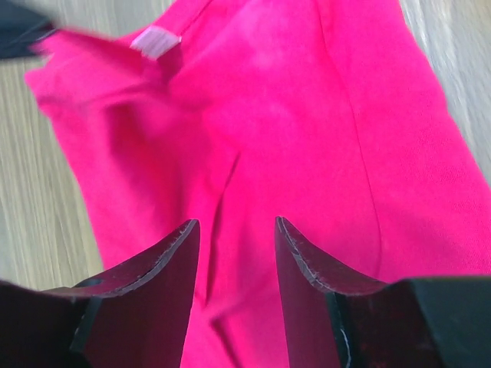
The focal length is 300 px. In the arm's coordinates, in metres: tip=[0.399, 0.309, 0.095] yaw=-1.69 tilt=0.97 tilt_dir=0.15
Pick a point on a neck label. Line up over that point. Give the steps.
Neck label: pixel (156, 40)
Going straight down, the gripper lands at: (267, 218)
Gap right in the picture ≈ -0.073 m
Gap up in the picture ≈ 0.124 m
Picture right, in the arm's axes = (cos(yaw), sin(yaw)) = (cos(-1.69), sin(-1.69)) = (-0.119, -0.993)
Picture up, in the arm's axes = (-sin(yaw), cos(yaw)) = (0.993, -0.119)
Move = gap right × picture right + gap up × picture up = -0.073 × (-0.119, -0.993) + 0.124 × (0.993, -0.119) = (0.132, 0.058) m
Target = tip + move = (0.399, 0.309) + (0.132, 0.058) = (0.531, 0.367) m
Distance to move = √(0.132² + 0.058²) = 0.144 m
Already lined up (within 0.02 m)? 0.144 ≥ 0.02, so no
